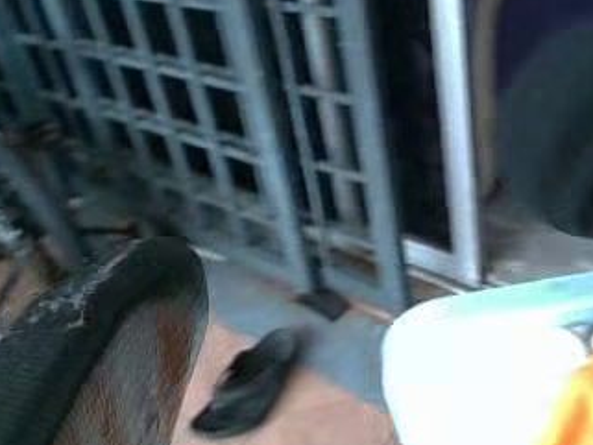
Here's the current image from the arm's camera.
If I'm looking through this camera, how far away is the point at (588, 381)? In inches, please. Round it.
The camera is 9 in from the point at (588, 381).
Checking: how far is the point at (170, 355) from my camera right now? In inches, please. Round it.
That's 4 in.
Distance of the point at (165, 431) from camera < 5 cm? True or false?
False
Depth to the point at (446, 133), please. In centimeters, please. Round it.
About 113 cm.
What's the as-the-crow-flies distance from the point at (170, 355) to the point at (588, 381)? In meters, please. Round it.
I'd say 0.17 m.
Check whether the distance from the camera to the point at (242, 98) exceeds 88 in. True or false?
False
